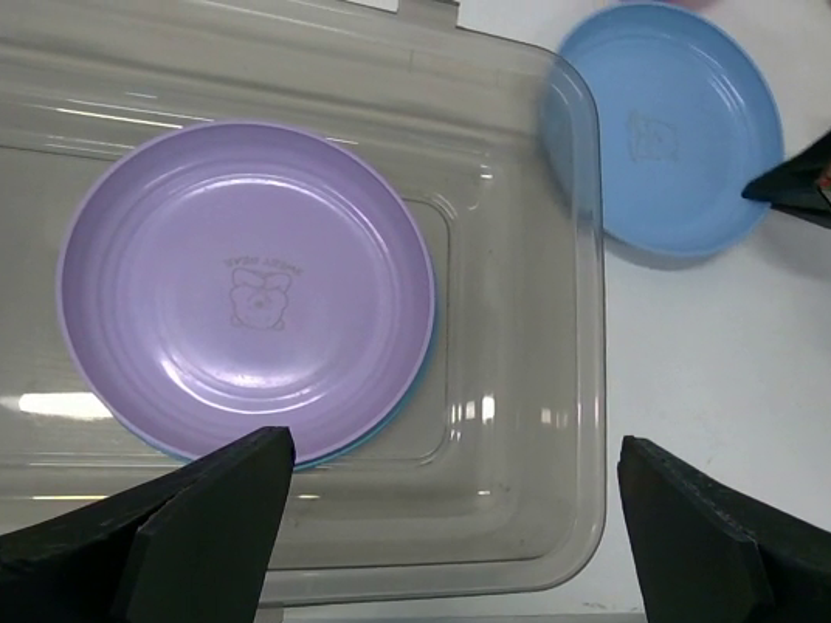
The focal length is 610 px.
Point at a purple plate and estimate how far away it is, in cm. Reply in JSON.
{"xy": [247, 287], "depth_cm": 34.3}
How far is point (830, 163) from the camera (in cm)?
39.4
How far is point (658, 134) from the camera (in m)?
0.476
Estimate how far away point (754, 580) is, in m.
0.076
